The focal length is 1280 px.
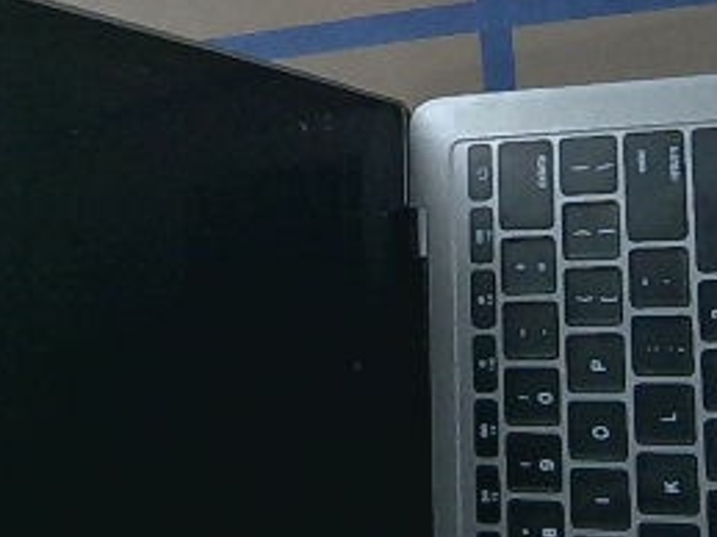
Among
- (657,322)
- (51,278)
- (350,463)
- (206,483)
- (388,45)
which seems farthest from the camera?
(388,45)

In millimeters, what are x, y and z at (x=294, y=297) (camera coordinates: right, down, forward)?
(-16, 7, 329)

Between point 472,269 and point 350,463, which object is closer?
point 350,463

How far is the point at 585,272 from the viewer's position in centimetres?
38.6

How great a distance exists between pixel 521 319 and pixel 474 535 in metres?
0.065

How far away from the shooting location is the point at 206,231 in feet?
0.962

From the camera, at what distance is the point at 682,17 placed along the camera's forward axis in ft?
1.293

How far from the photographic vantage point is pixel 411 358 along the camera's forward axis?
39.1cm

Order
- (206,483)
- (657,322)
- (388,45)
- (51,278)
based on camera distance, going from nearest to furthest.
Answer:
(51,278)
(206,483)
(657,322)
(388,45)

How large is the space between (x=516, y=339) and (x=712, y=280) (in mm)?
59

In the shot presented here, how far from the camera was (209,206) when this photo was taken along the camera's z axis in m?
0.295

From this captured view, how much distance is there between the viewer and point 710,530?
37.5 centimetres

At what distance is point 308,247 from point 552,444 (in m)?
0.102

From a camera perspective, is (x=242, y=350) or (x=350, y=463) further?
(x=350, y=463)

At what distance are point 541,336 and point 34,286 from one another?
0.186 metres

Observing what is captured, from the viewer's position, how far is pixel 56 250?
248 millimetres

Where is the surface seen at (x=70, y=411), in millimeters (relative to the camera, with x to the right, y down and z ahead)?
(-56, 28, 250)

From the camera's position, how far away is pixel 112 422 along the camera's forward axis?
261 mm

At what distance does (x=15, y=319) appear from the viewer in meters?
0.238

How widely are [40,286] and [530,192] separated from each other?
187mm

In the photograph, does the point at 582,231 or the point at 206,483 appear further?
the point at 582,231

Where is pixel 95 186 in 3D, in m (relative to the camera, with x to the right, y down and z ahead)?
(-0.053, -0.017, 0.258)

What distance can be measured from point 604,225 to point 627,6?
6.9 cm
